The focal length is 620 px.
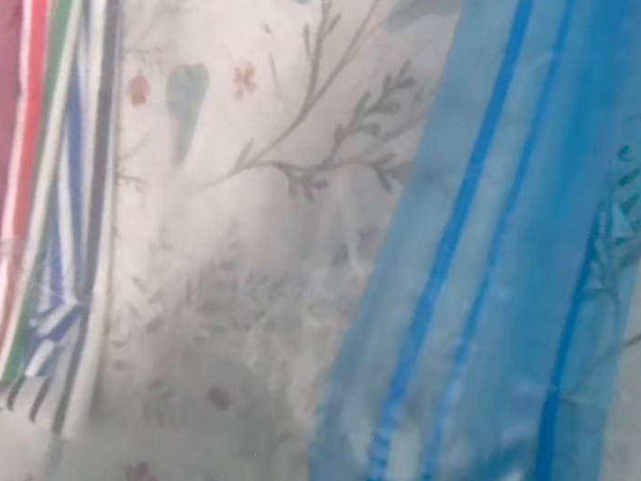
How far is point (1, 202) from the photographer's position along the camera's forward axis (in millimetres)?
213

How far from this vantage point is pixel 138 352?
21.0 centimetres

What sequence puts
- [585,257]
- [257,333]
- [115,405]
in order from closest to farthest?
1. [585,257]
2. [257,333]
3. [115,405]

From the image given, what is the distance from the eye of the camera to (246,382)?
0.185 m

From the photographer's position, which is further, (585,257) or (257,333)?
(257,333)

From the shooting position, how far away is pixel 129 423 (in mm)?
212

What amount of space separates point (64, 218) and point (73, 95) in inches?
1.64

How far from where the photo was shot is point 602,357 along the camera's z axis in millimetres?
131

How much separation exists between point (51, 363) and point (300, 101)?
134 millimetres

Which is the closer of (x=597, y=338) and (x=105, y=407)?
(x=597, y=338)

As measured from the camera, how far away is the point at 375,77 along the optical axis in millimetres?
163

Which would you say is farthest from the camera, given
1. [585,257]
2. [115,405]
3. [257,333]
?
[115,405]

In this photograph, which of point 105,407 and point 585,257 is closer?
point 585,257

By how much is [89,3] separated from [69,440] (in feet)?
0.497

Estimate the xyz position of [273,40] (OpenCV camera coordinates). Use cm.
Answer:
(-1.4, -5.5, 18.1)

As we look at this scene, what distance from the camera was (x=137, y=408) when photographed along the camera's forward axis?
0.689 feet

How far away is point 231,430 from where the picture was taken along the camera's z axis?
0.188 metres

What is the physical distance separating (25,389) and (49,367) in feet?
0.065

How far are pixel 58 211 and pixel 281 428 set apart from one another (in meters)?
0.112

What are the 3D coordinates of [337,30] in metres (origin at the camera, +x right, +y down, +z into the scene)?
(0.004, -0.054, 0.170)

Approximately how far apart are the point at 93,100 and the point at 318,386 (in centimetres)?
12.9

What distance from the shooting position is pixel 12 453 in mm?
249

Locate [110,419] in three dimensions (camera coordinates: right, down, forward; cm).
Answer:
(-7.5, 5.9, 21.7)
